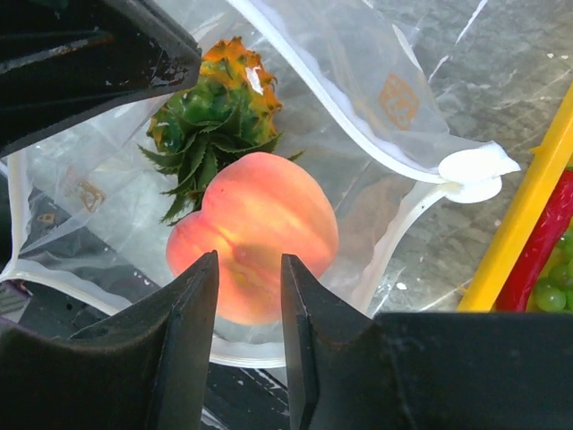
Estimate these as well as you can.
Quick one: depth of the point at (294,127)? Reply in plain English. Measured from the camera, the point at (294,127) is 13.8in away.
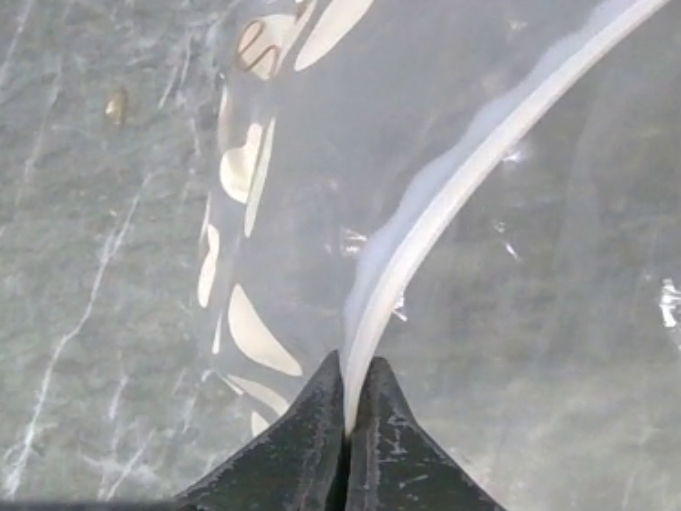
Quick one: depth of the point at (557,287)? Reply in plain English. Measured from the camera, the point at (557,287) is 14.7in away.
